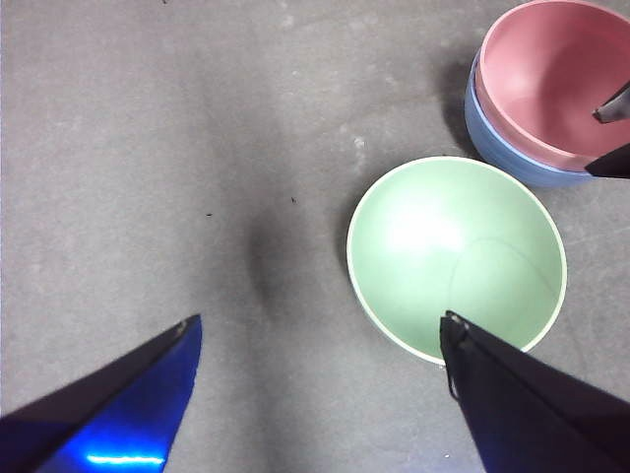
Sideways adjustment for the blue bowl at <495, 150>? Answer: For the blue bowl at <495, 150>: 13.7 centimetres to the right.
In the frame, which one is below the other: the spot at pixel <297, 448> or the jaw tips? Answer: In the frame, the spot at pixel <297, 448> is below the jaw tips.
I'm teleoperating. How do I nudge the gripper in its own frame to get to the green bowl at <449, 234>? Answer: Measured from the fingertips in gripper coordinates, the green bowl at <449, 234> lies 10.4 centimetres to the right, 5.7 centimetres down and 24.4 centimetres forward.
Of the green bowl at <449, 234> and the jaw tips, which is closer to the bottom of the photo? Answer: The jaw tips are nearer the bottom of the photo than the green bowl at <449, 234>.
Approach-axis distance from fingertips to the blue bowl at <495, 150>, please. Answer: 25.4 centimetres.
